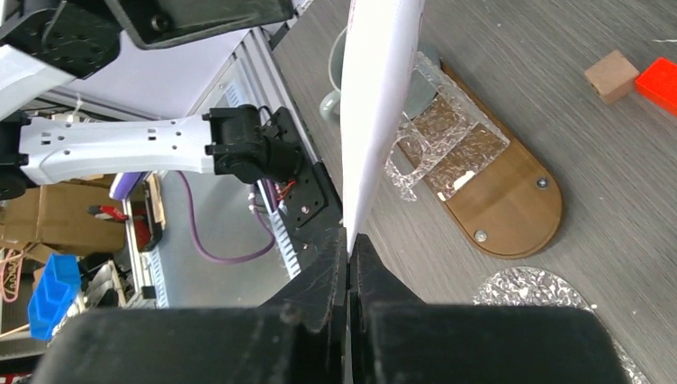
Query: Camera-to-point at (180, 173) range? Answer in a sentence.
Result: Looking through the camera, the point at (180, 173) is about 837 mm away.
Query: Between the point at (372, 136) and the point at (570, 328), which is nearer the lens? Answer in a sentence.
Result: Of the point at (372, 136) and the point at (570, 328), the one nearer the lens is the point at (570, 328).
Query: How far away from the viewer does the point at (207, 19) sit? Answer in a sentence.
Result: The point at (207, 19) lies at roughly 166 mm from the camera.
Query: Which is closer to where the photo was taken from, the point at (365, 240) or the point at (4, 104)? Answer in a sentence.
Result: For the point at (365, 240) versus the point at (4, 104), closer to the camera is the point at (365, 240).
